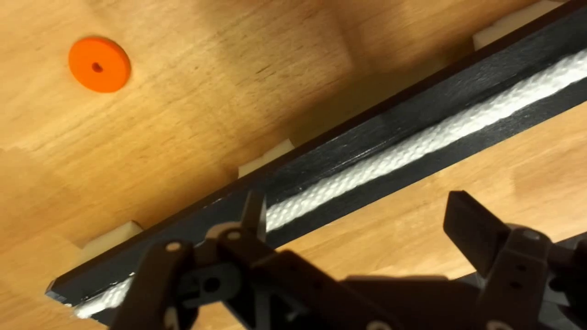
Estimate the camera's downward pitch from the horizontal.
56°
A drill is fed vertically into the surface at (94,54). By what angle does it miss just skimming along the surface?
87°
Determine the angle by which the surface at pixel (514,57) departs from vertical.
88°
